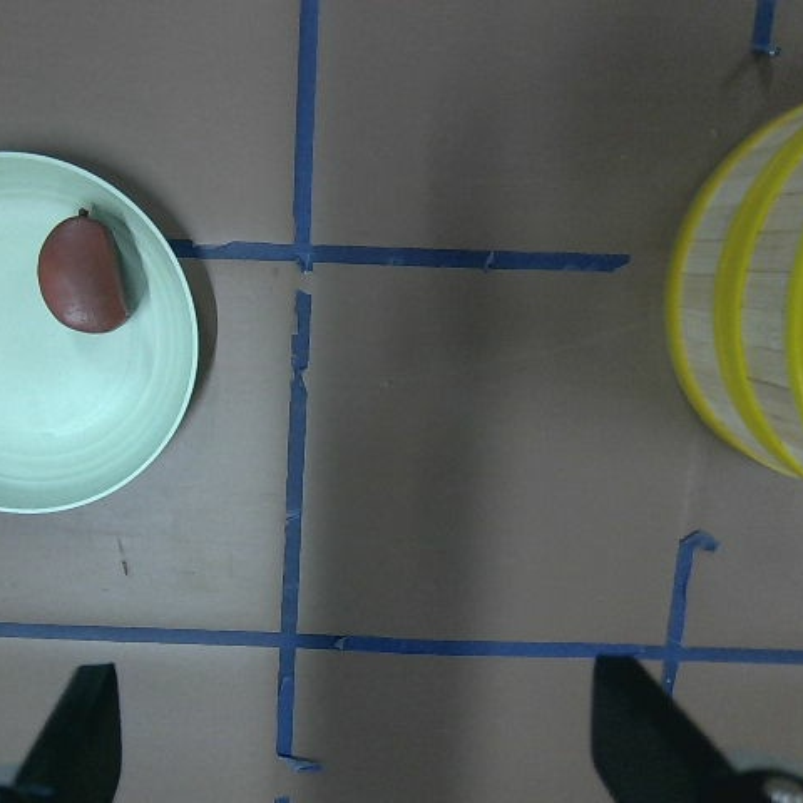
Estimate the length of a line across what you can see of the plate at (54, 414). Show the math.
True size ~ 19.9 cm
Opposite edges: (16, 153), (16, 511)
Apparent size = 511 - 153 = 358 px
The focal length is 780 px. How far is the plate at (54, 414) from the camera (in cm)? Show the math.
Distance from the camera = focal length * true size / apparent size = 780 * 19.9 / 358 = 43.4 cm
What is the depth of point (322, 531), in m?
0.474
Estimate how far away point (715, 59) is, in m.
0.417
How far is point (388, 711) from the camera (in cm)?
49.6
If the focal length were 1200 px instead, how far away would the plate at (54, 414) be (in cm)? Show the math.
Distance from the camera = focal length * true size / apparent size = 1200 * 19.9 / 358 = 66.7 cm
